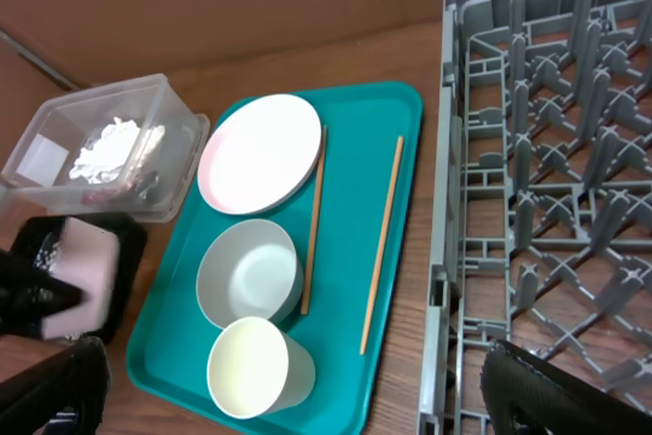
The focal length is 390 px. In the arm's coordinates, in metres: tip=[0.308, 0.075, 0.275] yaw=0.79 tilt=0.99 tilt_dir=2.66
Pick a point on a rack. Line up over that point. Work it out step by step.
Rack: pixel (564, 181)
Going straight down, the gripper lands at: (414, 401)
Gap right in the image ≈ 0.140 m
Gap up in the image ≈ 0.180 m
Image right, in the arm's axes = (cos(yaw), sin(yaw)) = (cos(0.79), sin(0.79)) = (0.704, 0.710)
Image up, in the arm's axes = (-sin(yaw), cos(yaw)) = (-0.710, 0.704)
Move = gap right × image right + gap up × image up = 0.140 × (0.704, 0.710) + 0.180 × (-0.710, 0.704) = (-0.029, 0.226) m
Target = tip + move = (0.308, 0.075) + (-0.029, 0.226) = (0.279, 0.301) m
Length of the move = √((-0.029)² + 0.226²) = 0.228 m
Lined up already (within 0.02 m)? 0.228 ≥ 0.02, so no
